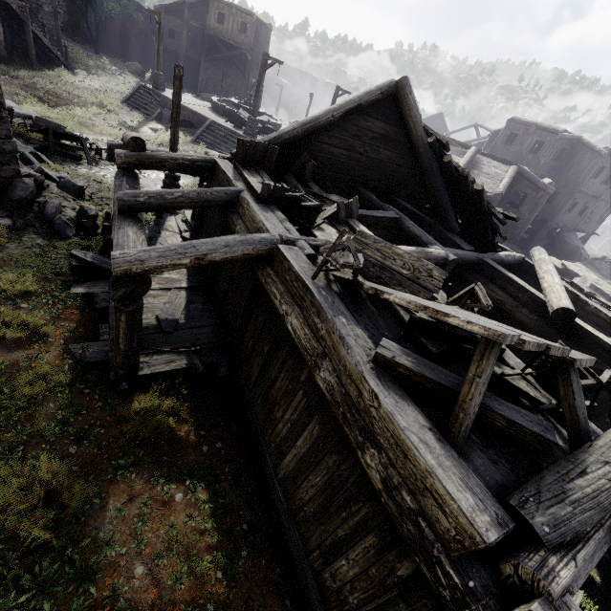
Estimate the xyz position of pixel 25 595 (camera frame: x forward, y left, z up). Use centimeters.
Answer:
(338, 310, -320)

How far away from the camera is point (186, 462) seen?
523 cm

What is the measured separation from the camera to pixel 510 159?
2540cm

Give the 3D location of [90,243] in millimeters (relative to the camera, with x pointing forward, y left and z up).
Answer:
(9119, 6422, 1858)

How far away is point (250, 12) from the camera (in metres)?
32.5

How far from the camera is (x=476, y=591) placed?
7.81ft

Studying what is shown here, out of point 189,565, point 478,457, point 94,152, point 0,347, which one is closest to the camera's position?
point 478,457

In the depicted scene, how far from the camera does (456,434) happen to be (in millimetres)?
2940

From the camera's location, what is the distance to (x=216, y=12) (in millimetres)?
31818

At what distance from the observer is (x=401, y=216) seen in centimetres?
902

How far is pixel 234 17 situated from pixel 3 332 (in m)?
41.2

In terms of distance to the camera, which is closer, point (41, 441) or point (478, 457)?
point (478, 457)

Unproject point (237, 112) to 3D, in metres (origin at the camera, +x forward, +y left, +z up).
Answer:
(23.99, 5.33, 15.18)

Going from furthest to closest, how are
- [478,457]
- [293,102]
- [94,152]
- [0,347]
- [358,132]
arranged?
[293,102], [94,152], [358,132], [0,347], [478,457]

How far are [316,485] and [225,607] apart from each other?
1884 millimetres

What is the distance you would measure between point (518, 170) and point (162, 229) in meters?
19.2

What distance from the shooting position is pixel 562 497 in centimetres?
248

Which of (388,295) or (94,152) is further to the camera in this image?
(94,152)

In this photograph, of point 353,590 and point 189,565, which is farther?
point 189,565

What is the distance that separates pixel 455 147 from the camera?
18418mm

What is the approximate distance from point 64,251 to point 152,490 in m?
7.03

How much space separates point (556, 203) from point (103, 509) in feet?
108

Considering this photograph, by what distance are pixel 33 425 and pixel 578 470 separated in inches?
268
